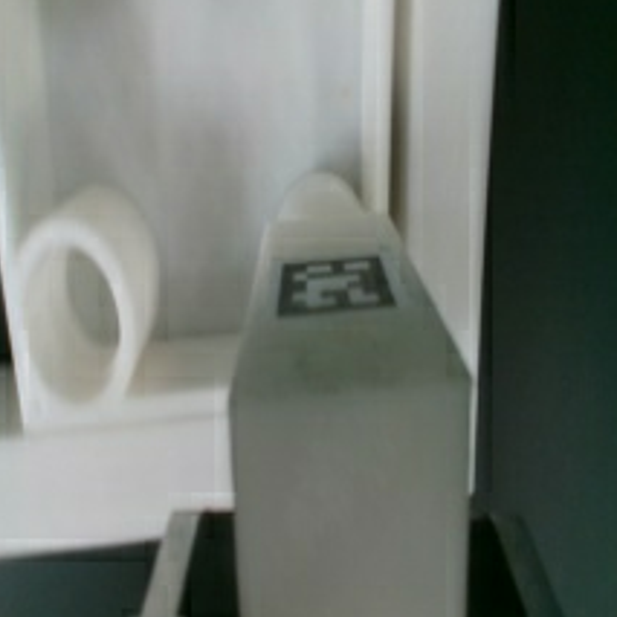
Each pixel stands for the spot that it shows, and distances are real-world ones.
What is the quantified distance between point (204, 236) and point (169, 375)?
3.0 centimetres

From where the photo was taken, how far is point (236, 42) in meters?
0.15

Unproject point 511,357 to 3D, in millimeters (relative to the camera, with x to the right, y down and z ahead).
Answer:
(74, 10, 168)

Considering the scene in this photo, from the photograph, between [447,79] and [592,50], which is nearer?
[447,79]

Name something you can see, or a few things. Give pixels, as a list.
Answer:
- upright white block (346,389)

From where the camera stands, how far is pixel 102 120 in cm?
14.7

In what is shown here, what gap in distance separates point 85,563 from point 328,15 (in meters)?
0.14

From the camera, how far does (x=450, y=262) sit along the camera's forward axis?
0.430 ft

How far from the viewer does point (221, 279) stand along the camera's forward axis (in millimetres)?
158

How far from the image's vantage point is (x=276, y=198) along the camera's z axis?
15.4 centimetres

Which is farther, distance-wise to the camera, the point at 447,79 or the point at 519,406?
the point at 519,406

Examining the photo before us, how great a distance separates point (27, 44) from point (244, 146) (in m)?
0.06

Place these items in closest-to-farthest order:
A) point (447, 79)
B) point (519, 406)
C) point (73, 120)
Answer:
point (447, 79) < point (73, 120) < point (519, 406)

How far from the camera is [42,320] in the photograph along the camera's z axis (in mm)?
137

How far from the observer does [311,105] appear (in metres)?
0.15

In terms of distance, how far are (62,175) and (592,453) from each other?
199mm

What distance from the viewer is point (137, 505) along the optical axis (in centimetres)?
14.0

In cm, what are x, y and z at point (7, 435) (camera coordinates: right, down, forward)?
(-8.8, 2.1, 13.4)
